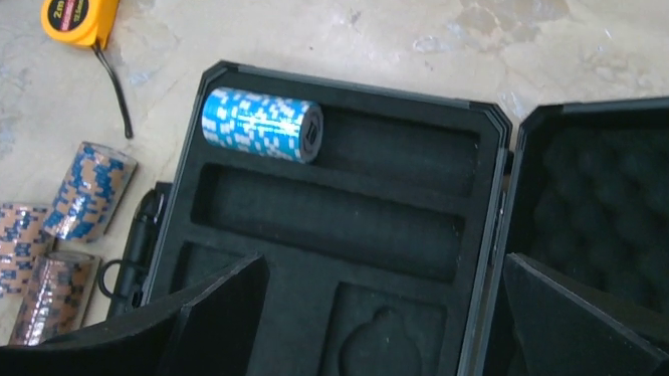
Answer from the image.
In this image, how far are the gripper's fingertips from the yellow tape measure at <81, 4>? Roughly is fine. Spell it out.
Fifteen inches.
